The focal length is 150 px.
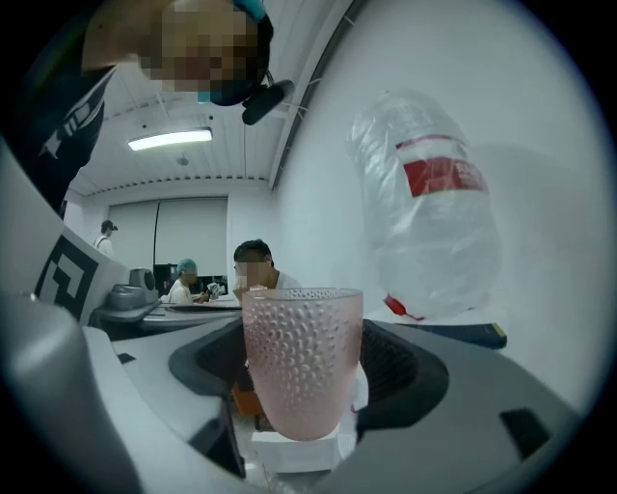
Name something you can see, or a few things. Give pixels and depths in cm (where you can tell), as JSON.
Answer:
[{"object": "cup", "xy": [301, 363], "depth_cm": 5.4}, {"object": "crumpled clear plastic bottle", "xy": [435, 203]}]

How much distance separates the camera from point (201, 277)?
2556 millimetres

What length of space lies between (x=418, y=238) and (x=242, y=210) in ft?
10.420

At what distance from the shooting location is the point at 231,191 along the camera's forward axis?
283.3 centimetres

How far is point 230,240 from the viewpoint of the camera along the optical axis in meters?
2.689

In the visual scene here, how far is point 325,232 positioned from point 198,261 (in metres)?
2.861

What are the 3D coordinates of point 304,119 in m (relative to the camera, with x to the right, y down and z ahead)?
(-0.060, -1.627, 1.476)

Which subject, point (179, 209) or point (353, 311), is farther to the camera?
point (179, 209)

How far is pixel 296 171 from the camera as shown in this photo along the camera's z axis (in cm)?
173.6

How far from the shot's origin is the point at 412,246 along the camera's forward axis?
18.4cm

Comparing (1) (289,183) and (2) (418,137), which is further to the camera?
(1) (289,183)

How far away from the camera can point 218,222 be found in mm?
2834

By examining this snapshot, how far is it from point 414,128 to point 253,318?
311 mm

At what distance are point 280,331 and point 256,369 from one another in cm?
3.3

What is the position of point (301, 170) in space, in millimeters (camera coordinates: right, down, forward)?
(-90, -911, 1576)

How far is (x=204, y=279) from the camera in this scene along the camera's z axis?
2569mm

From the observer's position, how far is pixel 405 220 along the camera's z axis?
0.188 meters

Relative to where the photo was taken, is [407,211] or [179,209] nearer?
[407,211]
